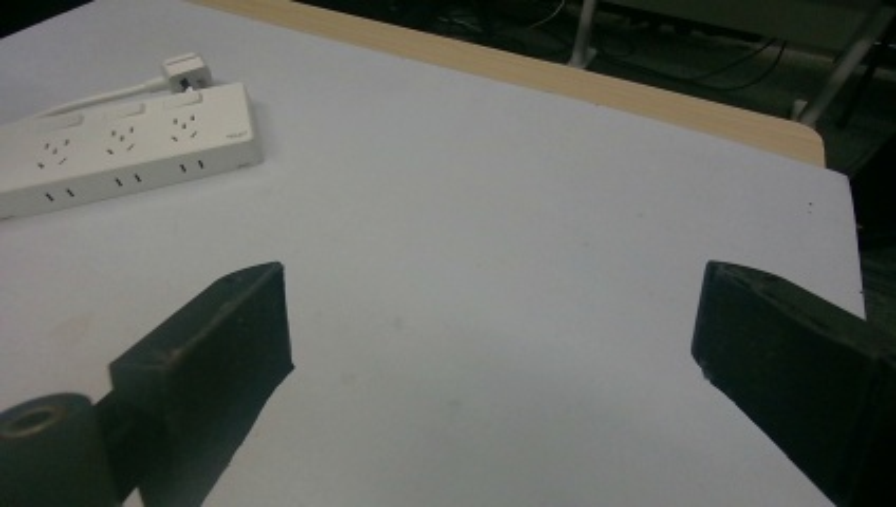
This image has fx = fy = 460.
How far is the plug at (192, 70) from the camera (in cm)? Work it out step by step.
True size ~ 3.4 cm
Opposite edges: (166, 76), (207, 68)
Size in the image = sqrt((207 - 166)**2 + (76 - 68)**2) = 42 px
Distance = focal length * true size / size in the image = 460 * 3.4 / 42 = 37.2 cm
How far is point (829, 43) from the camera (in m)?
1.281
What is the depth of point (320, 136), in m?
0.381
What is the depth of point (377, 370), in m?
0.248
